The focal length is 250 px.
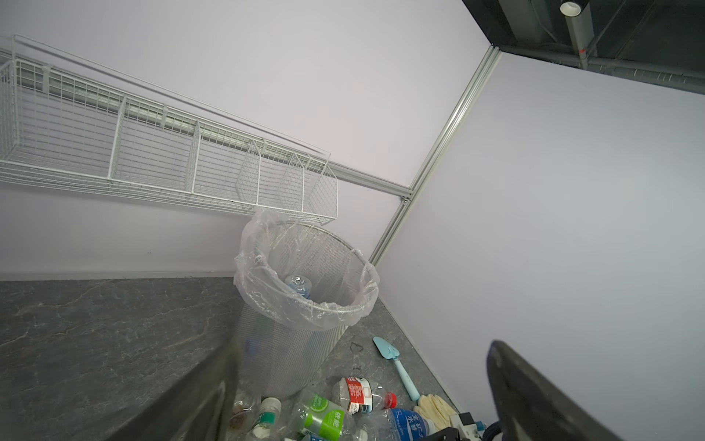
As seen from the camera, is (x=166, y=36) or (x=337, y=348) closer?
(x=166, y=36)

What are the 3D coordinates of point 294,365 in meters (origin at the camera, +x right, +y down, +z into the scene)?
(-0.122, 0.268, 0.479)

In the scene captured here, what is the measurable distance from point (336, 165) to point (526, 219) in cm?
59.1

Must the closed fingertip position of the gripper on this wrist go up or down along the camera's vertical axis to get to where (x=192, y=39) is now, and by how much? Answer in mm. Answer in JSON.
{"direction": "up", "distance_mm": 361}

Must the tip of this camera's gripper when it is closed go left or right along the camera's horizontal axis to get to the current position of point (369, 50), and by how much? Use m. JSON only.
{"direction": "right", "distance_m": 0.032}

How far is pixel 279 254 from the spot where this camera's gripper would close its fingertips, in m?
0.520

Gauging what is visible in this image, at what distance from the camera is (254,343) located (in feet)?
1.570

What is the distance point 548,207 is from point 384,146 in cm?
51.1

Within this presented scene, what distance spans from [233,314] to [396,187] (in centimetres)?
66.0

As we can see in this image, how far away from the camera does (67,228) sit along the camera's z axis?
1.690ft

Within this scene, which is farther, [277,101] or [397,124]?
[397,124]

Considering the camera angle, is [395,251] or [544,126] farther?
[395,251]

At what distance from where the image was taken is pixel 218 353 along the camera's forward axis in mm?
84

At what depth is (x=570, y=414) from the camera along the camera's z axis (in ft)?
0.200

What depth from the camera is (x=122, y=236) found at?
575 mm

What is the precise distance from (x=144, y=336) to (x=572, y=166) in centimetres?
109.9

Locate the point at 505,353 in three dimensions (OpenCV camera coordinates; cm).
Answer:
(5.0, 4.3, 8.4)

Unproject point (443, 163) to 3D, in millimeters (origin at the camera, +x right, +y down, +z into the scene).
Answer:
(335, -194, 964)

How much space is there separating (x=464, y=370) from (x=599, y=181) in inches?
25.26

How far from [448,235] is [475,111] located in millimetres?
428

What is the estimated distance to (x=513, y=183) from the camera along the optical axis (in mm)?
778

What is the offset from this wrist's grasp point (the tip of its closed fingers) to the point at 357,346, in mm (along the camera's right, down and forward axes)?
(2, 318, 662)

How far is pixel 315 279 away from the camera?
66.0cm

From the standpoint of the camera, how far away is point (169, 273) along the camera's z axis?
25.83 inches

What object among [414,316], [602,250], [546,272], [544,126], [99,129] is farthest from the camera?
[414,316]

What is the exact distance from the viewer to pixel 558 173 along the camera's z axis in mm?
699

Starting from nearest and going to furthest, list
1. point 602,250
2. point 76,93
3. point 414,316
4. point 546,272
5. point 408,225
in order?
point 76,93 < point 602,250 < point 546,272 < point 414,316 < point 408,225
